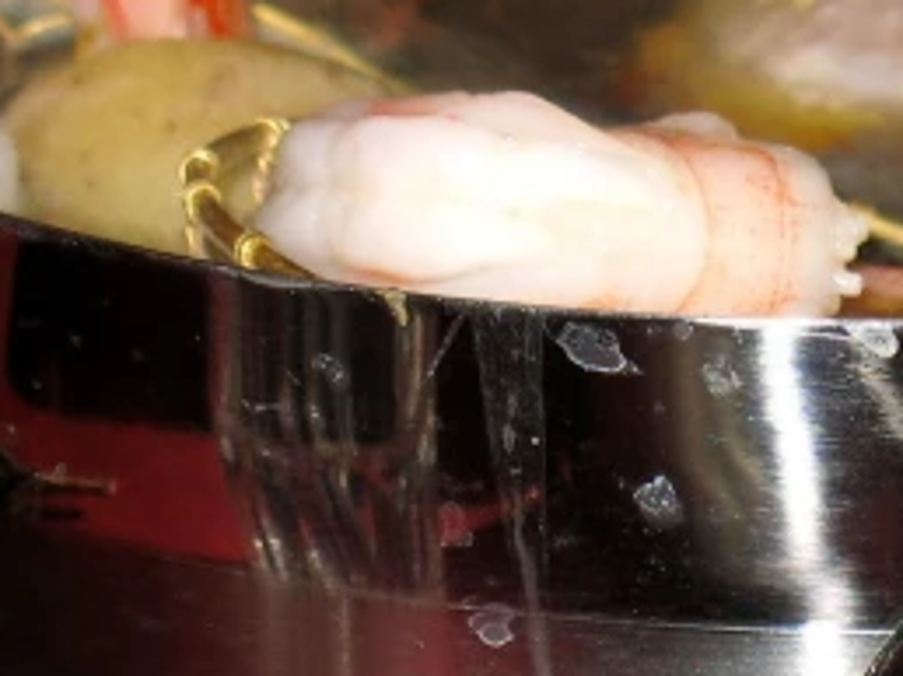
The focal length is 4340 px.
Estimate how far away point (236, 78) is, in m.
0.382
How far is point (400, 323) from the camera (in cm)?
31.6
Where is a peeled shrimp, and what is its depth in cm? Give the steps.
Location: (558, 208)
Edge pixels: (278, 180), (859, 243)
Span in pixels = √((859 - 278)² + (243 - 180)²) = 584 px
Physical span ≈ 4.6 cm
Distance = focal length · physical span / span in pixels = 4340 · 4.6 / 584 = 34.2 cm
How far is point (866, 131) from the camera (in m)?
0.403
